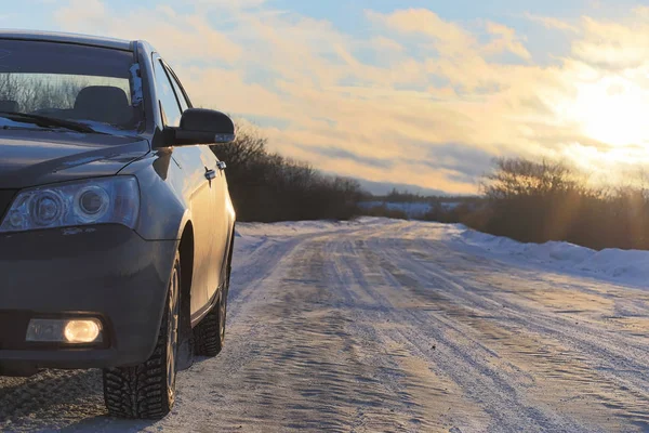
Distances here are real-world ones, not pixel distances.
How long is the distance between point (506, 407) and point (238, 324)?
3.31 metres

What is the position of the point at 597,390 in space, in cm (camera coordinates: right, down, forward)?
(167, 106, 478)

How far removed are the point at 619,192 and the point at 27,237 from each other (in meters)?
37.4

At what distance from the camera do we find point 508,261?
66.4 ft

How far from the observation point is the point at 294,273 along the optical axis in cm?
1327

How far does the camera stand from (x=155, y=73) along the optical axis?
14.5 ft

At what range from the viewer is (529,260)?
843 inches

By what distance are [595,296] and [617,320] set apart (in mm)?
3205

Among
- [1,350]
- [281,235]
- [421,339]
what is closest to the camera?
[1,350]

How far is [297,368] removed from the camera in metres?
5.00

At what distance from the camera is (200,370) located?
4.78m

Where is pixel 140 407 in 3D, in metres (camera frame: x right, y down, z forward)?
(-0.79, 0.82, 3.33)

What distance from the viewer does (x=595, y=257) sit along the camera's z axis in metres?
20.2

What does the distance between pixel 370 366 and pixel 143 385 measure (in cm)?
219

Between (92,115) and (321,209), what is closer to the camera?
(92,115)

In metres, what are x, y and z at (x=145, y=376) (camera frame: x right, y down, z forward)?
(-0.74, 0.66, 3.24)

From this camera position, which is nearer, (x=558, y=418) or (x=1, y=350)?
(x=1, y=350)

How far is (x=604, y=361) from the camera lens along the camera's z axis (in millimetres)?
5855

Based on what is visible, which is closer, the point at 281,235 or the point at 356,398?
the point at 356,398

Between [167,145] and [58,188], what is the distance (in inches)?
37.0

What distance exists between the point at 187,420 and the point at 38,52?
221cm

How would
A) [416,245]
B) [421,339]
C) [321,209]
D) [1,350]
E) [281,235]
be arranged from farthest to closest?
[321,209], [281,235], [416,245], [421,339], [1,350]

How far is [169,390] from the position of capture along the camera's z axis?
3451mm
